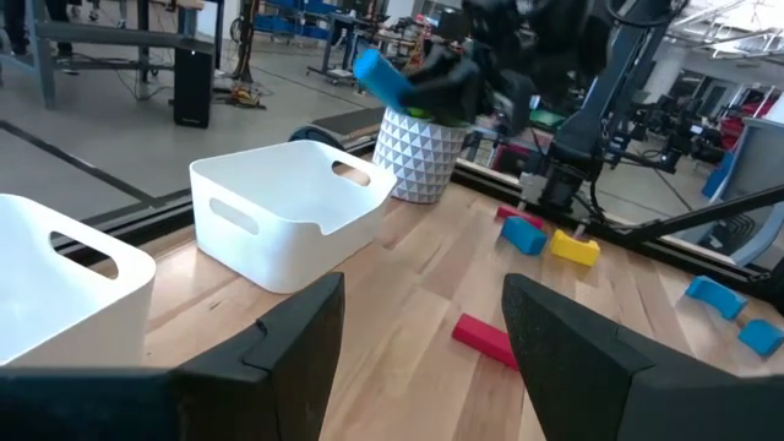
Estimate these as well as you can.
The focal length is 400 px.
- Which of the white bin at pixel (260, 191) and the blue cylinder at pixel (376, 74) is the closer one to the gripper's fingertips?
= blue cylinder
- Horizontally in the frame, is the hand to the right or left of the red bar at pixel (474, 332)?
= left
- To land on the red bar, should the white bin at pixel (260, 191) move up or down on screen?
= down
